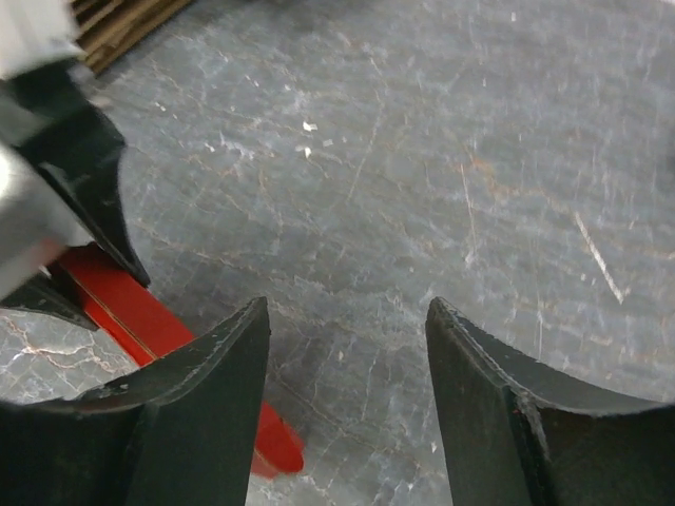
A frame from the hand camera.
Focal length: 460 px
the point at (487,72) further from lens than the point at (149,469)
Yes or no?
Yes

Which sits in front relative to the camera, the point at (157,482) or the point at (664,125)?
The point at (157,482)

The point at (377,269) is it farther from camera than the point at (45,432)? Yes or no?
Yes

What's the depth to the point at (187,319), in millimetres? A rough figure will do.
286mm

